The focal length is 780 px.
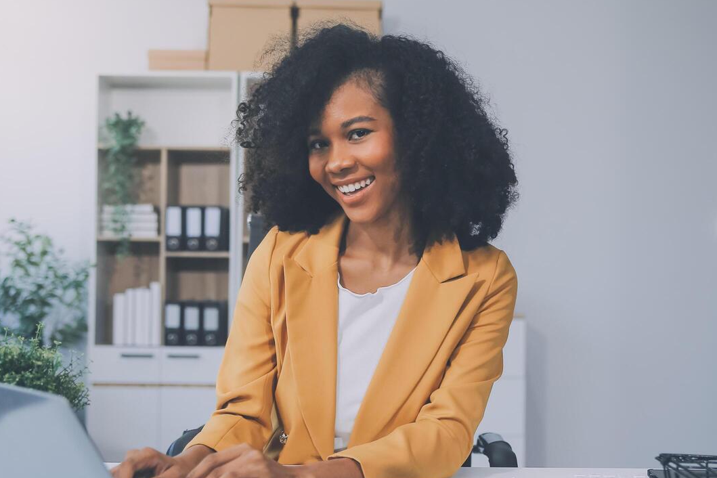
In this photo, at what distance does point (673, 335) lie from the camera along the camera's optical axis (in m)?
3.78

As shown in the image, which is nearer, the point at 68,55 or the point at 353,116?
the point at 353,116

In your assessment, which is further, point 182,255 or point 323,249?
point 182,255

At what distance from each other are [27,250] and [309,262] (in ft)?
8.44

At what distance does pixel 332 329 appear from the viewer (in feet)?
4.61

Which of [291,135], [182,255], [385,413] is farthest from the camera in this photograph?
[182,255]

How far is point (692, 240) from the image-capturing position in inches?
149

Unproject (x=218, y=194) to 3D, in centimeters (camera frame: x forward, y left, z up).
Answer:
(375, 67, 21)

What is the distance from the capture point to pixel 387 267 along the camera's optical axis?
155cm

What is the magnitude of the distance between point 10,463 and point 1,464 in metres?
0.03

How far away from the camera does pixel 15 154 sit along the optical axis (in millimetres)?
3760

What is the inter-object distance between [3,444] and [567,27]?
3502mm

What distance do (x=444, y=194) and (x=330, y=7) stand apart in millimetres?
2180

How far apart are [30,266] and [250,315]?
2.56 meters

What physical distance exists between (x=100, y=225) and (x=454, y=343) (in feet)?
8.25

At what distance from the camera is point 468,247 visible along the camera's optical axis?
151 cm

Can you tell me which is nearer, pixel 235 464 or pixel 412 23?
pixel 235 464

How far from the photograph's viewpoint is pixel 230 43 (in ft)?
11.4

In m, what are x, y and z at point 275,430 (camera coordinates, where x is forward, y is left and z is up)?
(1.44, 0.15, -0.35)

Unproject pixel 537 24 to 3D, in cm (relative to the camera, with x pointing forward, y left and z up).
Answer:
(379, -88, 105)

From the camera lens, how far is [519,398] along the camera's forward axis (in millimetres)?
3302

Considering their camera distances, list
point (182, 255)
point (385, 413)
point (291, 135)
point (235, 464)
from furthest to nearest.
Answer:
point (182, 255) > point (291, 135) > point (385, 413) > point (235, 464)

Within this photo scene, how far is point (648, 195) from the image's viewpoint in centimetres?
379
